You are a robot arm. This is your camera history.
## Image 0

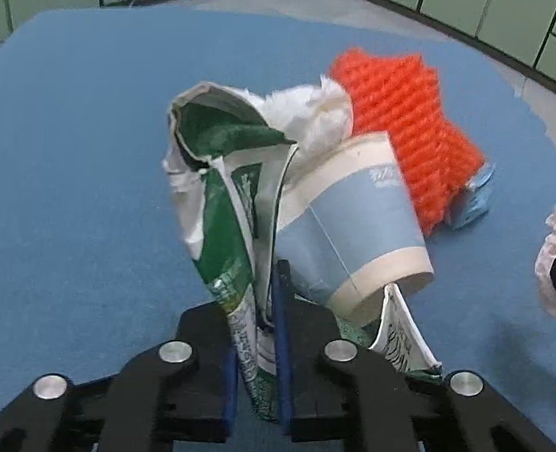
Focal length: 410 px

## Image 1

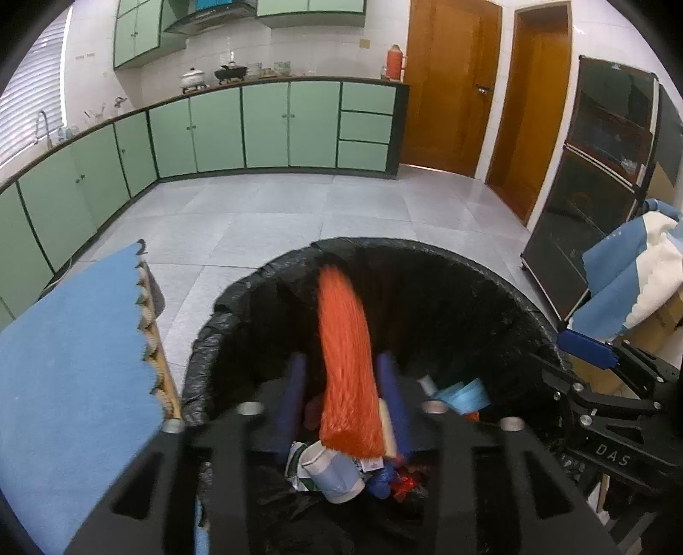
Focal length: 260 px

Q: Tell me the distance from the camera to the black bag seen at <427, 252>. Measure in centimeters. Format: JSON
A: {"estimate_cm": 27.8}
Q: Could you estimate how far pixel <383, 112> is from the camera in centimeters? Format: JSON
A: {"estimate_cm": 147.6}
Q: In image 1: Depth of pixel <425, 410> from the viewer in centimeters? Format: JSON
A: {"estimate_cm": 7.9}
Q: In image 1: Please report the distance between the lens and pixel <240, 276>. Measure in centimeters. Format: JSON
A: {"estimate_cm": 100.1}
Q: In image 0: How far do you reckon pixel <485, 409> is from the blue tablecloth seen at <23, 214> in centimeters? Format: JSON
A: {"estimate_cm": 23.5}
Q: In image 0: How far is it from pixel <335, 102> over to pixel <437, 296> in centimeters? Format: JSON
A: {"estimate_cm": 12.1}
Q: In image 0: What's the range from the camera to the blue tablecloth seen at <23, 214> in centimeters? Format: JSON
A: {"estimate_cm": 20.3}
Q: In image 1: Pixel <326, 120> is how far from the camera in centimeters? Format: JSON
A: {"estimate_cm": 154.4}
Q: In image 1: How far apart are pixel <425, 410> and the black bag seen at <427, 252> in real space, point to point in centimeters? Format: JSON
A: {"estimate_cm": 22.5}
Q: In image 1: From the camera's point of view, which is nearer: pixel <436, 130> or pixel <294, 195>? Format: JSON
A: {"estimate": "pixel <294, 195>"}
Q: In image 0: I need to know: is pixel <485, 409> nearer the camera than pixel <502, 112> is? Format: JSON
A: {"estimate": true}
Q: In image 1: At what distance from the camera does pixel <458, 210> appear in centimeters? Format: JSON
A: {"estimate_cm": 156.8}
